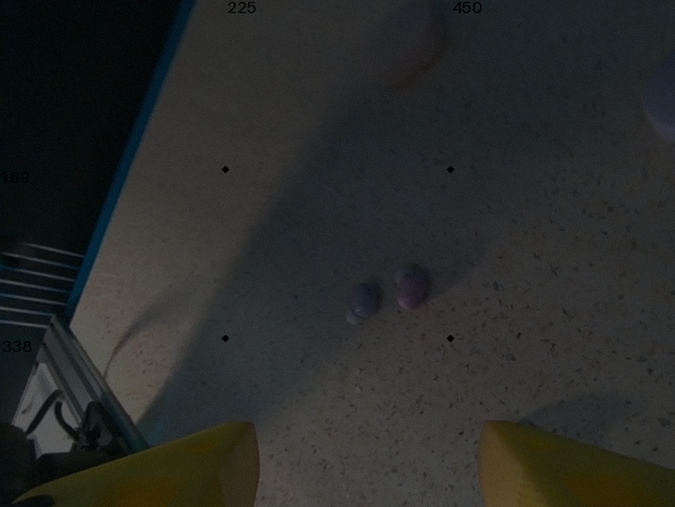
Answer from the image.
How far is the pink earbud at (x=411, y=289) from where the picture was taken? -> 27.5 centimeters
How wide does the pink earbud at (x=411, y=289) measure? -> 2.0 centimeters
